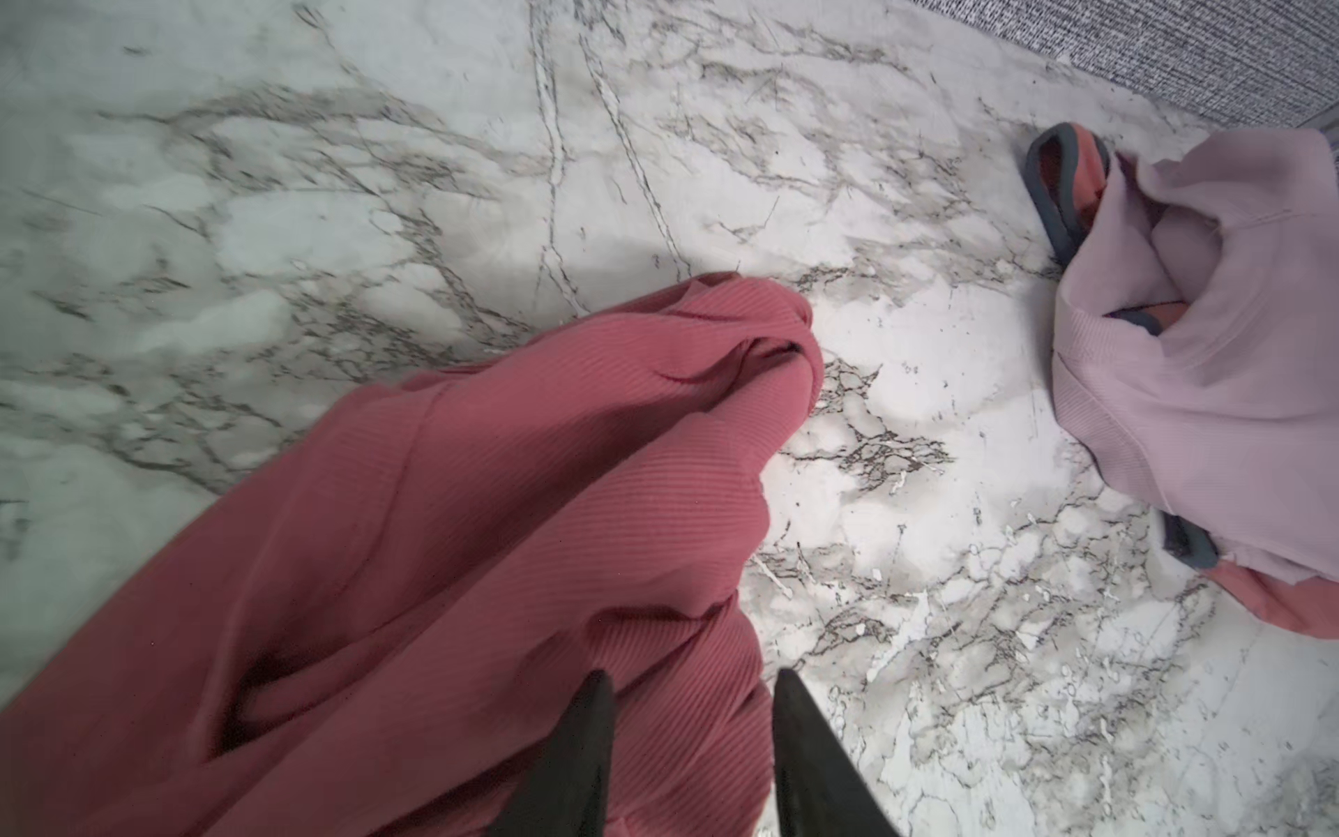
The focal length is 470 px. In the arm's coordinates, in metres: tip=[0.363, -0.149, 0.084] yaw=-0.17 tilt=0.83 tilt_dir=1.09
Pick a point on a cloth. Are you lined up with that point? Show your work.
Cloth: at (509, 527)
Going straight down, the gripper lands at: (656, 681)
Gap right in the picture: about -0.037 m
Gap up in the picture: about 0.035 m
Picture right, in the arm's axes = (cos(yaw), sin(yaw)) = (cos(-0.17), sin(-0.17)) = (0.986, -0.169)
Picture up, in the arm's axes = (-sin(yaw), cos(yaw)) = (0.169, 0.986)
Move = gap right * picture right + gap up * picture up = -0.037 * (0.986, -0.169) + 0.035 * (0.169, 0.986) = (-0.031, 0.041) m
Target = tip + move = (0.363, -0.149) + (-0.031, 0.041) = (0.332, -0.108) m
Length of the move = sqrt((-0.031)^2 + 0.041^2) = 0.051 m
Lined up (within 0.02 m)? 0.051 >= 0.02, so no
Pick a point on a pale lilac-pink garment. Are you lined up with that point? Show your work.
Pale lilac-pink garment: at (1201, 411)
Going straight down, the gripper lands at: (656, 681)
Gap right in the picture: about 0.296 m
Gap up in the picture: about 0.102 m
Picture right, in the arm's axes = (cos(yaw), sin(yaw)) = (cos(-0.17), sin(-0.17)) = (0.986, -0.169)
Picture up, in the arm's axes = (-sin(yaw), cos(yaw)) = (0.169, 0.986)
Move = gap right * picture right + gap up * picture up = 0.296 * (0.986, -0.169) + 0.102 * (0.169, 0.986) = (0.309, 0.051) m
Target = tip + move = (0.363, -0.149) + (0.309, 0.051) = (0.672, -0.098) m
Length of the move = sqrt(0.309^2 + 0.051^2) = 0.313 m
Lined up (within 0.02 m)? 0.313 >= 0.02, so no
